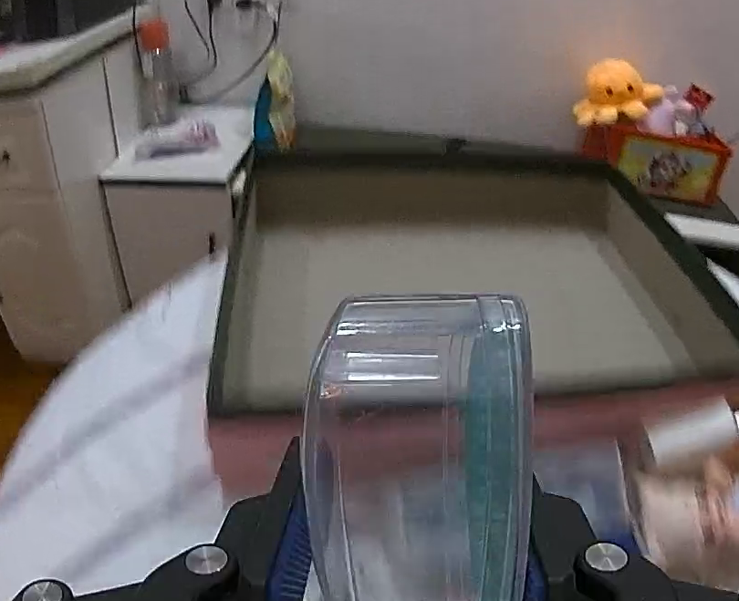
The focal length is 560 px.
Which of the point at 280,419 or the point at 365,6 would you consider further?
the point at 365,6

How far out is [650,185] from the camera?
3.846 ft

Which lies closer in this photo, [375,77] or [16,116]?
[16,116]

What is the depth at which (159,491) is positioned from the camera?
0.757ft

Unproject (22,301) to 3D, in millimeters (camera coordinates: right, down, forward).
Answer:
(-800, 0, 1118)

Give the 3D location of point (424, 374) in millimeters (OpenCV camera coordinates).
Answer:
(9, 12, 93)

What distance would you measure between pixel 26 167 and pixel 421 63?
910 mm

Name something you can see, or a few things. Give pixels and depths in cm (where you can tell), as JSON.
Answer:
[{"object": "clear plastic box", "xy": [417, 483]}, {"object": "dark tray", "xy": [676, 253], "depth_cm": 32.6}]

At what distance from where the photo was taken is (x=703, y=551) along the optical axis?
191 millimetres

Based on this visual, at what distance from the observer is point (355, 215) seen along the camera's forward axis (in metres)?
0.41

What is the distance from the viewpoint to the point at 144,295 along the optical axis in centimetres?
127.8

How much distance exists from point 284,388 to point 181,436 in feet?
0.19

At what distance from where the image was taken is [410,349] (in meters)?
0.10

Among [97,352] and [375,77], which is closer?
[97,352]

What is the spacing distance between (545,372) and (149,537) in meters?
0.22

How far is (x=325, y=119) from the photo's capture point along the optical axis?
1367 millimetres

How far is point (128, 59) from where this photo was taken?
111.3 cm

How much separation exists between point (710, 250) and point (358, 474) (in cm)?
124.9
